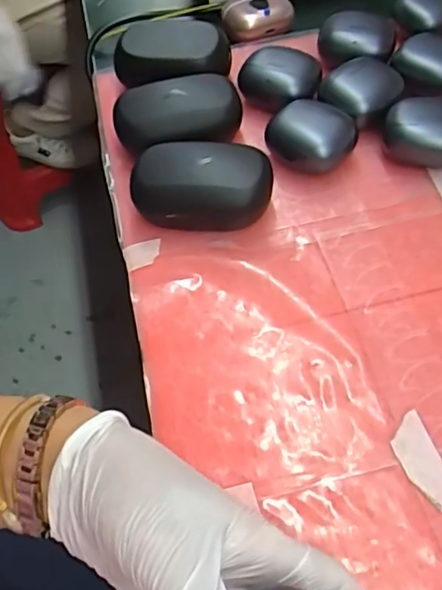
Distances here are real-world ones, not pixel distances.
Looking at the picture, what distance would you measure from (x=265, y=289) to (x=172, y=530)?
0.537 ft

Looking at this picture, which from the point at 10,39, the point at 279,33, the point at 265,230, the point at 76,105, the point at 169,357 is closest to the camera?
the point at 169,357

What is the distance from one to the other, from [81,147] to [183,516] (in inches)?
43.87

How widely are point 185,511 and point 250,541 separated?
3.1cm

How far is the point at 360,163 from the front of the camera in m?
0.386

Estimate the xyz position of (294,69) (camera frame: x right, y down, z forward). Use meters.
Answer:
(0.053, -0.160, 0.406)

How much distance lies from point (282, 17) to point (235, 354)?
0.309 m

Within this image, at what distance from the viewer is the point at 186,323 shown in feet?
1.083

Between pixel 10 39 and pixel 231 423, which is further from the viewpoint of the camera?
pixel 10 39

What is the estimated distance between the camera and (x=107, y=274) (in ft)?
4.295

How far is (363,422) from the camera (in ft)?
0.949

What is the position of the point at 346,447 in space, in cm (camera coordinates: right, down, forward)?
(6.2, 7.5, 28.4)

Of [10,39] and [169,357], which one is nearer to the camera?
[169,357]

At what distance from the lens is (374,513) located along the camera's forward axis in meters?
0.266

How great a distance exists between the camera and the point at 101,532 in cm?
21.0

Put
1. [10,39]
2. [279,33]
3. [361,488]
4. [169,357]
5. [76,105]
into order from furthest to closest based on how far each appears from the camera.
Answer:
[76,105] → [10,39] → [279,33] → [169,357] → [361,488]

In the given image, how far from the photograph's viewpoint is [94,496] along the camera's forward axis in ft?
0.720

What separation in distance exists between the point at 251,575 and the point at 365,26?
38.3 centimetres

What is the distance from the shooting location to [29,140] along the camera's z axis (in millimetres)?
1177

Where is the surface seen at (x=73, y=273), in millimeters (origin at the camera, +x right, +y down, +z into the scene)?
(-336, -49, 1326)

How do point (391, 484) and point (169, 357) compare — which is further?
point (169, 357)

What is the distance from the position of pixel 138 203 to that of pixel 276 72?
143 mm

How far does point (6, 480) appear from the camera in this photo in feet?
0.829
